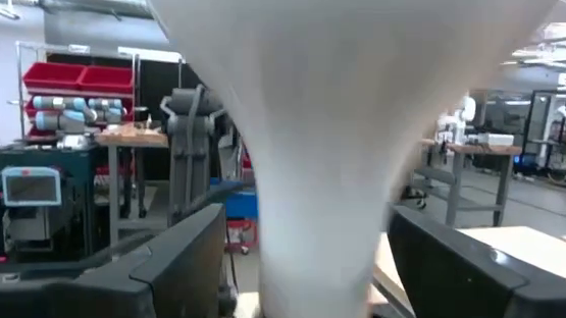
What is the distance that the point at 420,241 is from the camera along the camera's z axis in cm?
8.6

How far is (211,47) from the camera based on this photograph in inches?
2.50

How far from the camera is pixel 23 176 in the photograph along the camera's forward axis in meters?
1.743

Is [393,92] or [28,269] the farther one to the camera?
[28,269]

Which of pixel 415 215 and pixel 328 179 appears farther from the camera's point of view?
pixel 415 215

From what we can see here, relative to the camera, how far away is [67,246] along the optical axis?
2024 millimetres

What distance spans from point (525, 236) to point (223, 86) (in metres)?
1.331

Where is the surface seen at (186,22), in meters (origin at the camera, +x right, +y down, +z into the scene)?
(-0.019, -0.026, 0.063)

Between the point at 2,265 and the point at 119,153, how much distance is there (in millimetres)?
878

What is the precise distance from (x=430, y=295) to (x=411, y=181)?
150.62 inches

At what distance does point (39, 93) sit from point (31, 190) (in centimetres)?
167.1

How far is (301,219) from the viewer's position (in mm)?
75

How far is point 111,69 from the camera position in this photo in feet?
10.558

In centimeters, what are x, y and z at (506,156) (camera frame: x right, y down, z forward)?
(206.2, -2.4, 305.2)

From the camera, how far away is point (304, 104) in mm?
63

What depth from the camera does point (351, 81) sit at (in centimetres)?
6.0

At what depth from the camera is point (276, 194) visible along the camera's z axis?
7.5cm

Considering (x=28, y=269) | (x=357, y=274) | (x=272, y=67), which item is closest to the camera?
(x=272, y=67)

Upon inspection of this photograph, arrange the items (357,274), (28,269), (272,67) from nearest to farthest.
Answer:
(272,67) → (357,274) → (28,269)

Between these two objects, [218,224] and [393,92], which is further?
[218,224]

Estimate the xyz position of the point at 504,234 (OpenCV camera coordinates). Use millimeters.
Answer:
(722, 248, 1079)

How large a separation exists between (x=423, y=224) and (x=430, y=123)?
1.20 inches

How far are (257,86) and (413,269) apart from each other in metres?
0.065
